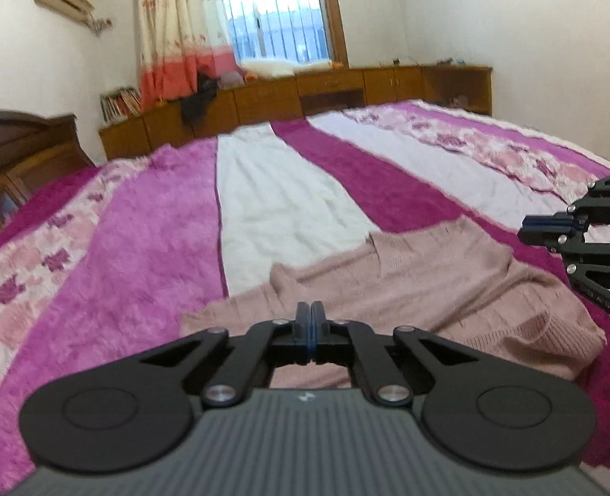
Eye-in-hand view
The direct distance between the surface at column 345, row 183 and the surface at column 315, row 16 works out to 2.84m.
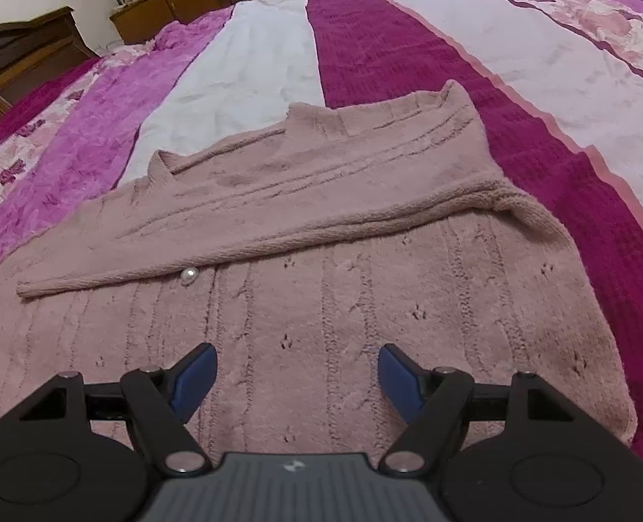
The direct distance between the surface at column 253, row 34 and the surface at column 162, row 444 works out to 0.87m.
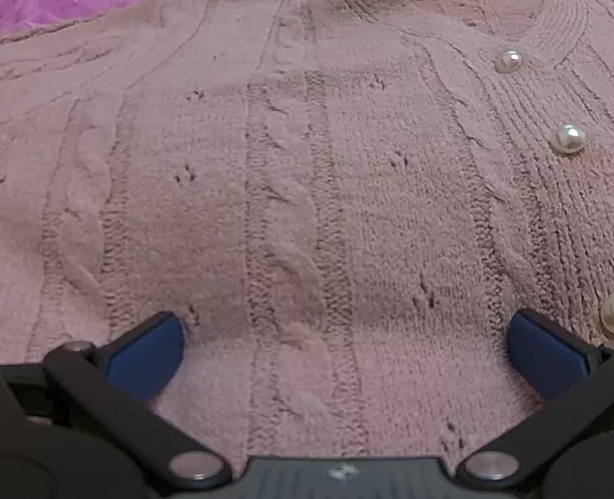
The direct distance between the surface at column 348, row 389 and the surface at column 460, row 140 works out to 0.10m.
